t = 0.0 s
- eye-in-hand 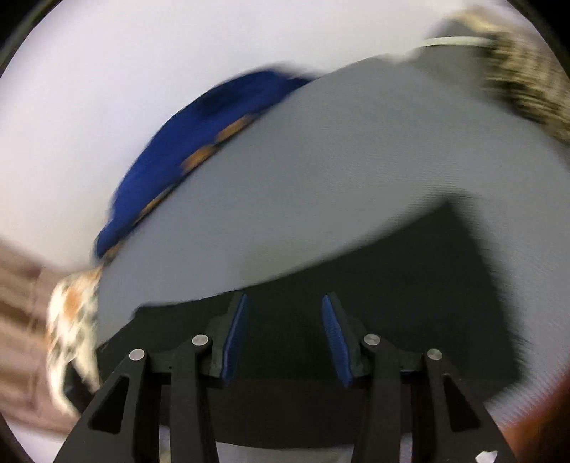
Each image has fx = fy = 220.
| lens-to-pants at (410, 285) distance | 150 mm |
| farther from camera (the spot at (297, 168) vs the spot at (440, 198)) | The spot at (297, 168) |
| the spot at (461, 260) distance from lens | 132 mm |
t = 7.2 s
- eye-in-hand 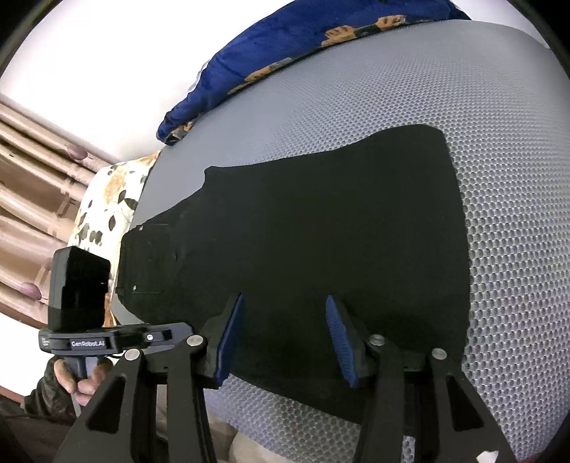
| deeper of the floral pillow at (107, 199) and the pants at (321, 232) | The floral pillow |
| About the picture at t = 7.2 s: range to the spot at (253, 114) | 321 mm |
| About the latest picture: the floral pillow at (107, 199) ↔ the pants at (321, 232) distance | 803 mm |
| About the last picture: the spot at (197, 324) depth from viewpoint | 211 mm |
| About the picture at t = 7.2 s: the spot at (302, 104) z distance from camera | 252 mm |
